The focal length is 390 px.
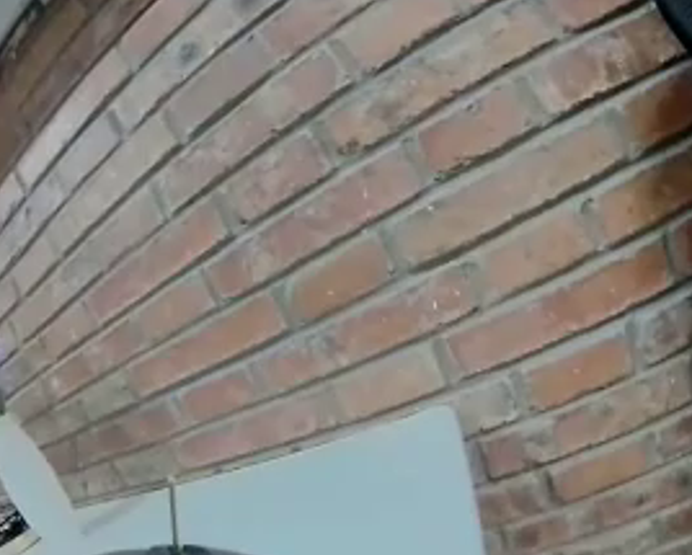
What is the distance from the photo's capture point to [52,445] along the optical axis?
497 mm

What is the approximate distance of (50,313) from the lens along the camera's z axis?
0.463m

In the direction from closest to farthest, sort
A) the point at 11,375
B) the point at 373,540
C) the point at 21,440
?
the point at 373,540, the point at 21,440, the point at 11,375

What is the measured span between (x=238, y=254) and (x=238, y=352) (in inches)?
4.42

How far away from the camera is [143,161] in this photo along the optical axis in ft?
1.372

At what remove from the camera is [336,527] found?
0.278 meters

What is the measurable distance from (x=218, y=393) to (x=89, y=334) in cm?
21.4

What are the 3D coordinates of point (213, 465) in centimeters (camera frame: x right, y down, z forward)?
(-16.0, 24.7, 45.4)

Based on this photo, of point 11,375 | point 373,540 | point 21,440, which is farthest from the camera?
point 11,375

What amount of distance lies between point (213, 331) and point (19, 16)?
55.6 cm

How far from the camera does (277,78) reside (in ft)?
1.291

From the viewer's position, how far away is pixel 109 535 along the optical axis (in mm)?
369

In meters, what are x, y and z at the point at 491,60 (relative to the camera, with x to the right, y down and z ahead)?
(0.144, -0.198, 0.373)

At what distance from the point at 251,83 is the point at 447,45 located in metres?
0.192

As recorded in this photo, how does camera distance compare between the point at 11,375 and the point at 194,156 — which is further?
the point at 11,375

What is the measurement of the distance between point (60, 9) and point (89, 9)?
5.6cm

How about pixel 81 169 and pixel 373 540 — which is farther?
pixel 81 169

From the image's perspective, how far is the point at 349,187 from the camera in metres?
0.399

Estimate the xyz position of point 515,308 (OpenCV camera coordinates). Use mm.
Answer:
(162, 25, 395)

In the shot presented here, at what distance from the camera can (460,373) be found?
1.332 feet

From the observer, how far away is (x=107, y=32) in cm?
40.2

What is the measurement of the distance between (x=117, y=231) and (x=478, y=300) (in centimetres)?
41.2
